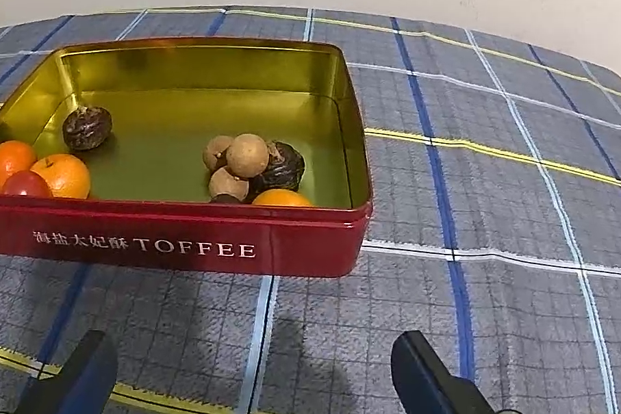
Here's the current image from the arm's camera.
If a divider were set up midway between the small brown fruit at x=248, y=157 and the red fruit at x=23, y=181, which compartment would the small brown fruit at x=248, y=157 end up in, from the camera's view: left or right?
right
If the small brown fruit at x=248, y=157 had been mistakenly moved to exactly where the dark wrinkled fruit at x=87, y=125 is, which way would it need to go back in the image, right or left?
right
